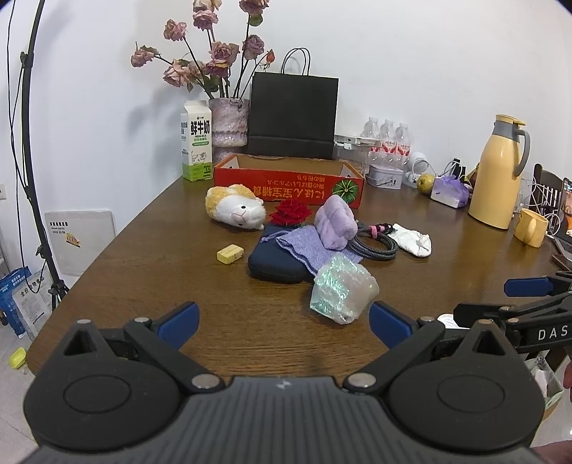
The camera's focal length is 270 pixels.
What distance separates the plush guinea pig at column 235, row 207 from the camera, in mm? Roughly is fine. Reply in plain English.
The image puts the plush guinea pig at column 235, row 207 at a depth of 409 millimeters.
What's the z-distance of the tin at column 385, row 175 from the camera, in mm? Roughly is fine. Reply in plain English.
The distance from the camera to the tin at column 385, row 175 is 786 millimeters.
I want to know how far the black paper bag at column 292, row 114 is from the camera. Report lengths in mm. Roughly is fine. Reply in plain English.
Measured from the camera, the black paper bag at column 292, row 114 is 717 millimeters away.
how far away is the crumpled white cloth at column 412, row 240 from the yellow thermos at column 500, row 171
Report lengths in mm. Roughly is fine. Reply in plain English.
The real-world distance between the yellow thermos at column 500, row 171 and the crumpled white cloth at column 412, row 240 is approximately 404 millimeters.
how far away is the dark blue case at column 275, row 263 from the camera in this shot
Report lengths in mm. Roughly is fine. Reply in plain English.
From where the picture was taken, the dark blue case at column 275, row 263 is about 302 millimeters away.
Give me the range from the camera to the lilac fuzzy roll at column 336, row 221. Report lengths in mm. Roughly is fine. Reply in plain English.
The depth of the lilac fuzzy roll at column 336, row 221 is 364 millimeters.
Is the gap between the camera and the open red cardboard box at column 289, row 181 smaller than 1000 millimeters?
Yes.
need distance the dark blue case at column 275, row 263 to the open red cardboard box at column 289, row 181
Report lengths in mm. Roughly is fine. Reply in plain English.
The distance separating the dark blue case at column 275, row 263 and the open red cardboard box at column 289, row 181 is roughly 291 millimeters.
